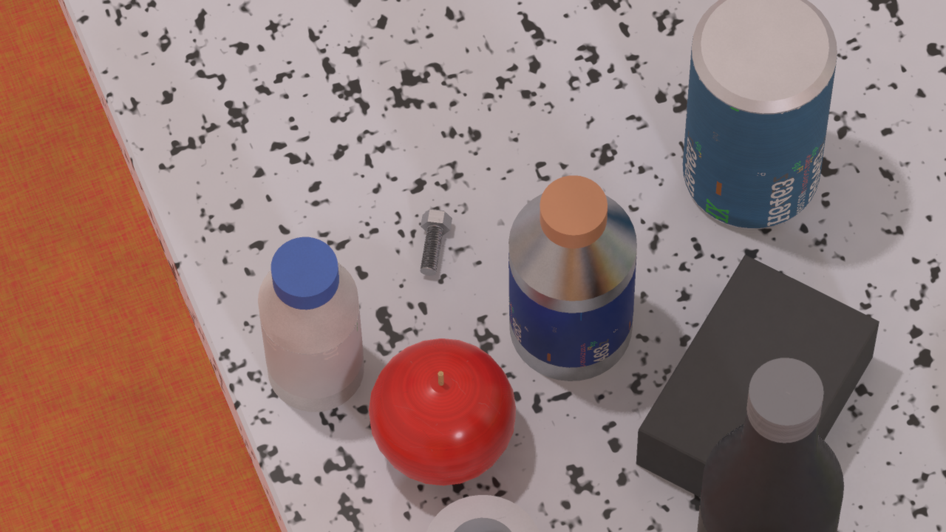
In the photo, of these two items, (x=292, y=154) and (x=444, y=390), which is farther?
(x=292, y=154)

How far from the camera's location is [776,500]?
1.620m

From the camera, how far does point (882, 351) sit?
6.018 ft

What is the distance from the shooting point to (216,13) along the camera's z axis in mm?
1921

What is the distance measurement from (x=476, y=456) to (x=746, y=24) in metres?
0.231

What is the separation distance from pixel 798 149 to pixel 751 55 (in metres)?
0.057

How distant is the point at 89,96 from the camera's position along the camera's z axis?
2797 mm

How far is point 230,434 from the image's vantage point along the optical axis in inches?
105.39

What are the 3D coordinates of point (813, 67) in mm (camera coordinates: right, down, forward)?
(154, -90, 1763)

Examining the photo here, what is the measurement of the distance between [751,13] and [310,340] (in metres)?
0.249

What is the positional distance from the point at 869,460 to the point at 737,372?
0.079 m

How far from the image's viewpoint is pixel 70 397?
105.94 inches

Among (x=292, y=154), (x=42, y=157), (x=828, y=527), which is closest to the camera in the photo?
(x=828, y=527)

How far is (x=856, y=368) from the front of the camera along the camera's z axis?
1.799 m

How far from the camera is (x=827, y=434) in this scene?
1.813 meters

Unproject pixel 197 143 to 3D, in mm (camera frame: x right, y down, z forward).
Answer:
(-133, -59, 1888)

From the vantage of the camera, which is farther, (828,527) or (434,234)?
(434,234)
